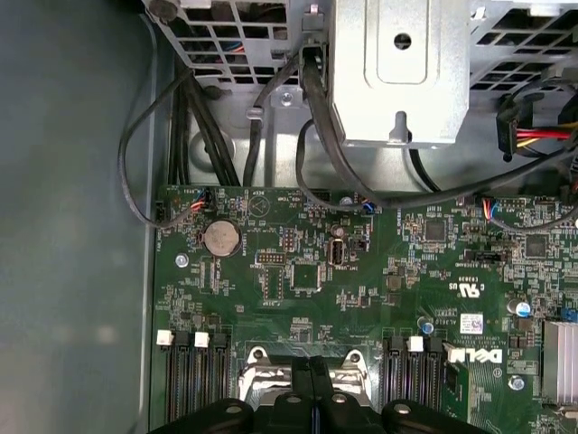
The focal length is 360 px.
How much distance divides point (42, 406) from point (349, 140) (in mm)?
142

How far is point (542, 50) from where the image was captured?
163 millimetres

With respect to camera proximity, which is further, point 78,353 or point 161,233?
point 161,233

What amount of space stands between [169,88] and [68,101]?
68mm

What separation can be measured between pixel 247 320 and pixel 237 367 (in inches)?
1.09

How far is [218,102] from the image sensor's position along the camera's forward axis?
9.01 inches

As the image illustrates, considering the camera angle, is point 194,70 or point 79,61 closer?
point 79,61

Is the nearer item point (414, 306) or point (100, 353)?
point (100, 353)

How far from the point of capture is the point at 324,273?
20.7cm

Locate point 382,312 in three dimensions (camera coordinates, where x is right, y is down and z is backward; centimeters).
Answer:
(5.4, 5.3, -20.6)

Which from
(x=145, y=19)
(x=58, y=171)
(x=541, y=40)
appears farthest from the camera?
(x=145, y=19)

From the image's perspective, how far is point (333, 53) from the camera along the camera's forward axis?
128 mm

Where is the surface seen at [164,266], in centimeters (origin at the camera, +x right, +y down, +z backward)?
(-7.3, 2.6, -20.9)

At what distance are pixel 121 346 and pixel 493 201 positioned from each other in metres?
0.206

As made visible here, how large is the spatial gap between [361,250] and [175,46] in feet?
0.471

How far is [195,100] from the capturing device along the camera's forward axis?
215 mm

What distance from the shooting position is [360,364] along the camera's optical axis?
20.3 centimetres

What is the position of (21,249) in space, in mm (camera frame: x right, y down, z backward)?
(-84, 9, -111)

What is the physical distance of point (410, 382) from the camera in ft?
0.659

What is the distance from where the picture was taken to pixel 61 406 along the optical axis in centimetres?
13.2

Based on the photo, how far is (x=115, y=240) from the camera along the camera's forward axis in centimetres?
17.0

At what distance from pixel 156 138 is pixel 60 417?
0.144 m

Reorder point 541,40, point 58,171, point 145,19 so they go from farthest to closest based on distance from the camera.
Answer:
point 145,19
point 541,40
point 58,171
